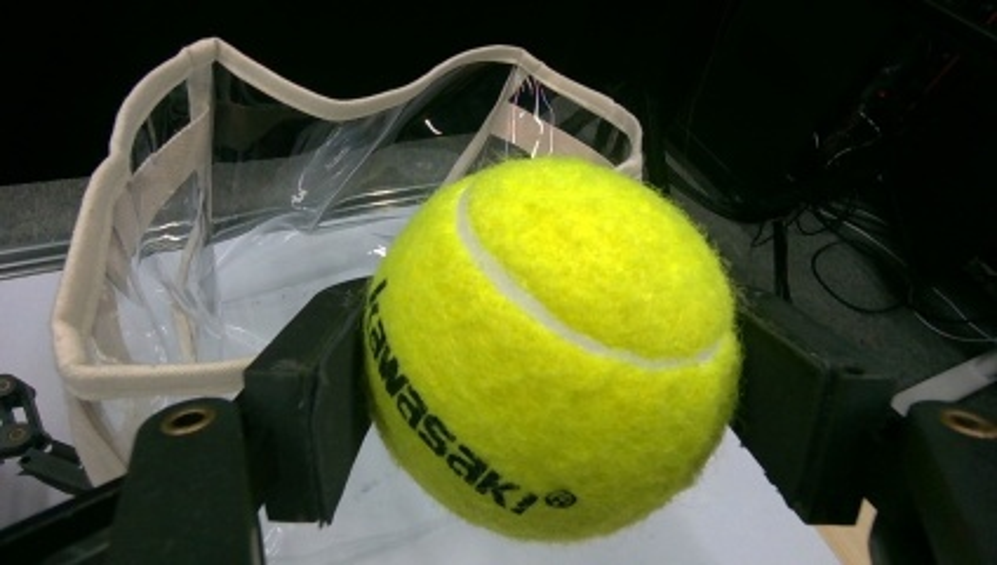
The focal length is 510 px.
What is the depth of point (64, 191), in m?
1.217
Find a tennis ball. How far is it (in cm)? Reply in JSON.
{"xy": [551, 347], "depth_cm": 6.6}
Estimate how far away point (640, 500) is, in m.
0.073
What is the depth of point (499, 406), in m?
0.068
